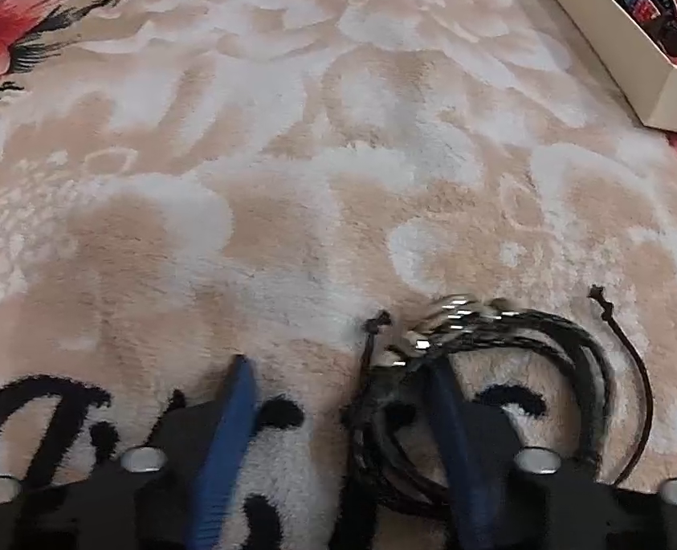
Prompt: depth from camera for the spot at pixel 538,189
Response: That's 16.8 centimetres.

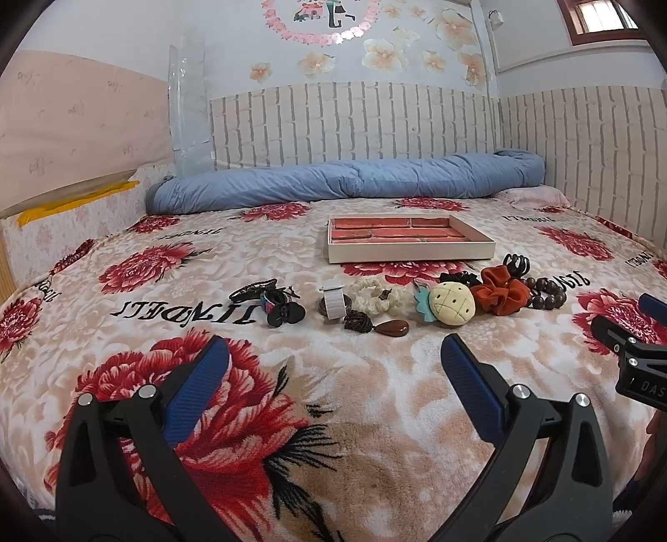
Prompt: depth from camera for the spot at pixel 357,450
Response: That's 14.3 centimetres.

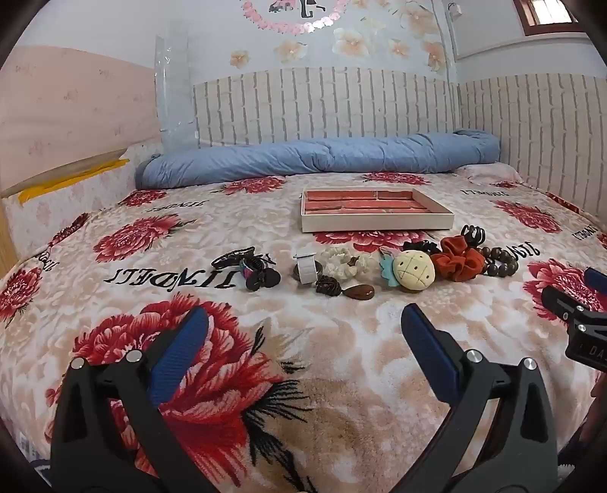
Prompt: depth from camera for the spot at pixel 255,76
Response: That's 116.8 centimetres.

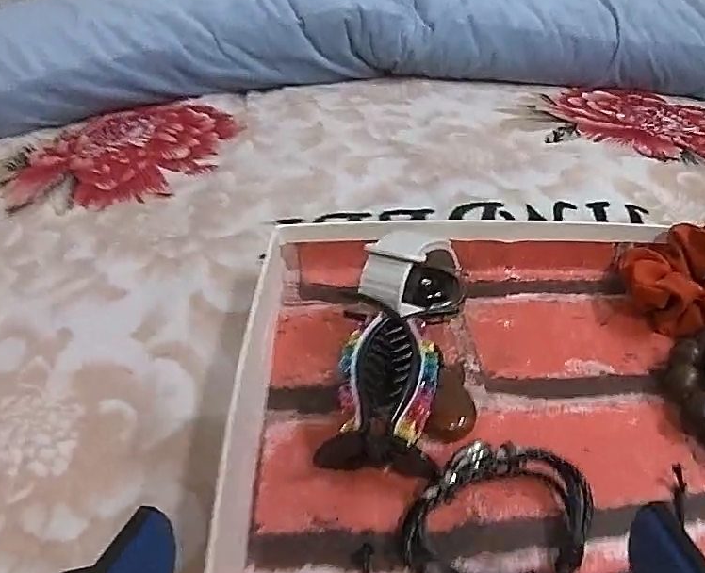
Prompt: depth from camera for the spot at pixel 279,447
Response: That's 23.7 centimetres.

